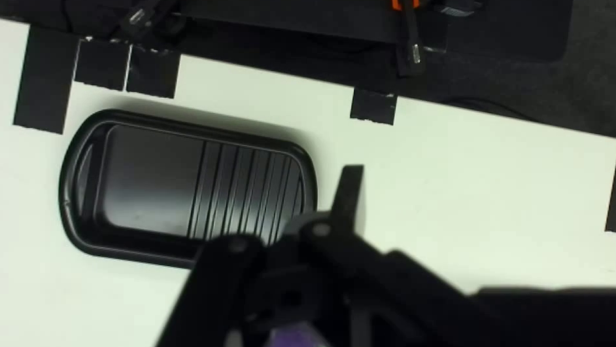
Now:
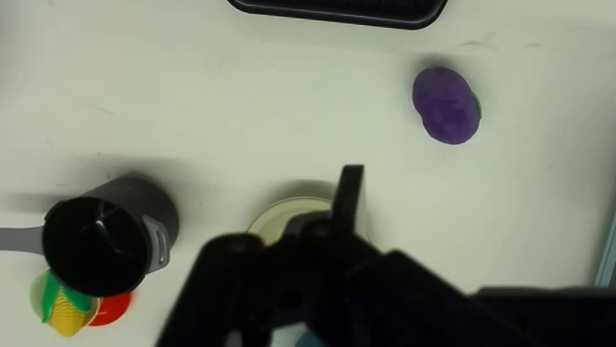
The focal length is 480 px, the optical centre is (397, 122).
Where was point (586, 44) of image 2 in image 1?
hidden
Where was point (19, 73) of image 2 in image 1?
out of view
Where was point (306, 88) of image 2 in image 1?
[150, 324]
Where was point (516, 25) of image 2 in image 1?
hidden
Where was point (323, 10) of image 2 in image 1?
[171, 257]
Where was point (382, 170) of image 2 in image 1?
out of view
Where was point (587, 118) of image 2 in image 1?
out of view
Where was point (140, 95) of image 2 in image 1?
out of view
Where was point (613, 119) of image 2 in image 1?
out of view
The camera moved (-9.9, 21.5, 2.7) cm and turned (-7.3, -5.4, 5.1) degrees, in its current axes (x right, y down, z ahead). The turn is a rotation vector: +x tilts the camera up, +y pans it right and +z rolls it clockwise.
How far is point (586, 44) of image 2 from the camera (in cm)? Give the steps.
In image 1: hidden, so can't triangulate
Depth by eye ≈ 55.5 cm
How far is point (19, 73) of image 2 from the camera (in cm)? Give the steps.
In image 1: out of view, so can't triangulate
Depth by eye ≈ 54.5 cm
